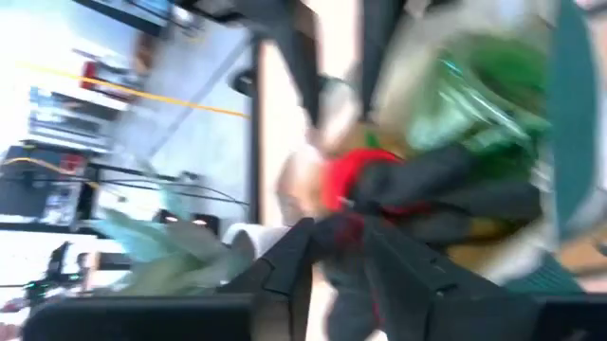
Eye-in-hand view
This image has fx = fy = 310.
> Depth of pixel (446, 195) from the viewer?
11.8 cm
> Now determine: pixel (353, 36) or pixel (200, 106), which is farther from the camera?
Pixel (200, 106)
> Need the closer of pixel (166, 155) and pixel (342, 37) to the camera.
Pixel (342, 37)
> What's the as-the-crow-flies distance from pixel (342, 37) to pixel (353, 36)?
2.4 cm
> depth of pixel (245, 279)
6.3 cm
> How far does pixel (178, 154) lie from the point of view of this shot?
369.4 cm
